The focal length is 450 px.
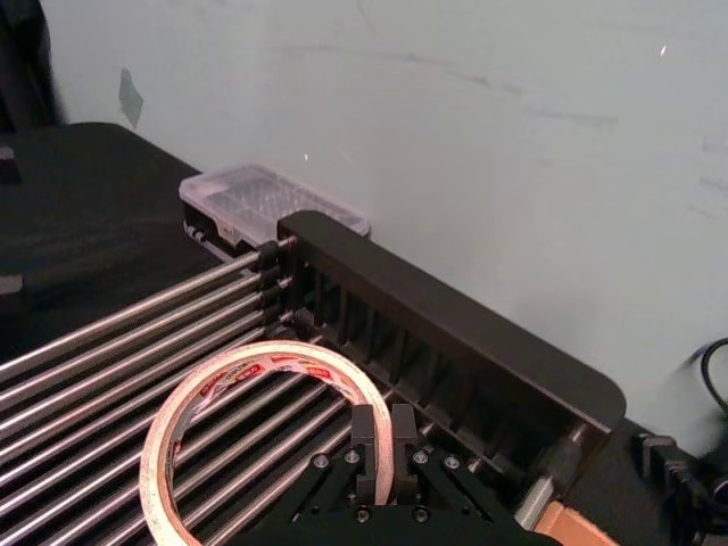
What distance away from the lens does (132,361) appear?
241 mm

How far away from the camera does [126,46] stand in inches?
21.81

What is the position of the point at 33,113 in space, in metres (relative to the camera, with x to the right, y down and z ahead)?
(-0.555, -0.277, 0.739)

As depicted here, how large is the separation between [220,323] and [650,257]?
25.4 centimetres

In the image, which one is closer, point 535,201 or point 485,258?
point 535,201

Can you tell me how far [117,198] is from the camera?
0.473 m

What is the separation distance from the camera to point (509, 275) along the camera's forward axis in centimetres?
31.2

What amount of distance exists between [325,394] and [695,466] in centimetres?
22.3

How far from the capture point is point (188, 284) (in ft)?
0.808

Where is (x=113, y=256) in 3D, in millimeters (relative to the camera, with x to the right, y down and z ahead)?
(-222, -20, 390)

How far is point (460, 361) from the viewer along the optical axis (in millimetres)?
221

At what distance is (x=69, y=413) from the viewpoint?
9.00 inches

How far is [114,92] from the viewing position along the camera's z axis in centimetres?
63.4

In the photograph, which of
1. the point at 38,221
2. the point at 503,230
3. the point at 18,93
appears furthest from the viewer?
the point at 18,93

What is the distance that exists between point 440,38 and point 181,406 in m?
0.254

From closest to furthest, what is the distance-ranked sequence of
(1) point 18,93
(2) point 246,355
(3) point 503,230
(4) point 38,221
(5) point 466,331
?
(2) point 246,355, (5) point 466,331, (3) point 503,230, (4) point 38,221, (1) point 18,93

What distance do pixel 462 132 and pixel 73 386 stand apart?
0.267 m

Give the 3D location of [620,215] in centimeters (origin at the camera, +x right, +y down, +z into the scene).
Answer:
(14.0, -3.5, 24.6)

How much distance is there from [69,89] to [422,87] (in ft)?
2.385

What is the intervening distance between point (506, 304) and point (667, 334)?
100mm

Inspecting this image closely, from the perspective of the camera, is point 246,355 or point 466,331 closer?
point 246,355

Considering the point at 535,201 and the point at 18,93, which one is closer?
the point at 535,201

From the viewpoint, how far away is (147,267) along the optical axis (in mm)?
380
